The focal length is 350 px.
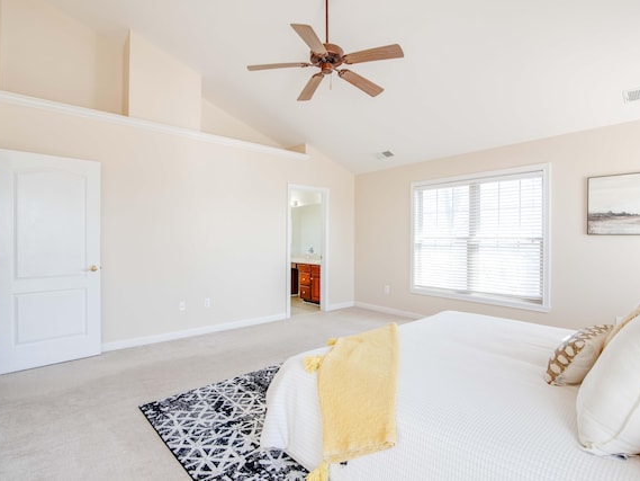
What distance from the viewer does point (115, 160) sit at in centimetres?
401

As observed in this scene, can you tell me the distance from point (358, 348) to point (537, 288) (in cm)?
331

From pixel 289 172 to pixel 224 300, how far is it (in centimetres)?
218

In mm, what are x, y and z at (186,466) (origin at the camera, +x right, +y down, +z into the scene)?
(-726, 1232, 1943)

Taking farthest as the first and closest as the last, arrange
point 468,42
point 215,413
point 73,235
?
1. point 73,235
2. point 468,42
3. point 215,413

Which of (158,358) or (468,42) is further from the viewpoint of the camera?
(158,358)

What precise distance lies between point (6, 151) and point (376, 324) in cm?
455

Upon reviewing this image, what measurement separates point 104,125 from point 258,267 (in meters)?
2.55

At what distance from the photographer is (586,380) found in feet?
4.22

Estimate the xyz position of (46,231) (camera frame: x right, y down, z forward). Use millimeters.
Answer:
(-2668, -87, 3538)

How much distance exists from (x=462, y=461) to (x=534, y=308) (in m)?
3.60

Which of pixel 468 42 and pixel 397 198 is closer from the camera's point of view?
pixel 468 42

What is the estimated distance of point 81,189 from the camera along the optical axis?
3.71m

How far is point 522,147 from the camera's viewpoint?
4263 mm

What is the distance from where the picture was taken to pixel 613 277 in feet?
11.8

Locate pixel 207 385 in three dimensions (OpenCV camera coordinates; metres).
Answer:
(-0.94, 1.22, 2.98)

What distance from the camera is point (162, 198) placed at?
4.33 m

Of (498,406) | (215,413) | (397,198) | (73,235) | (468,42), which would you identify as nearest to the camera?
(498,406)

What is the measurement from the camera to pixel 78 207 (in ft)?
12.1

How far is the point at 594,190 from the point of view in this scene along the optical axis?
367cm

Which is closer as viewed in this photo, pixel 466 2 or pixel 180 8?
pixel 466 2

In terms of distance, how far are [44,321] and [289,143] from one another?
13.3 ft

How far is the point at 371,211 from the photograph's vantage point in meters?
6.18
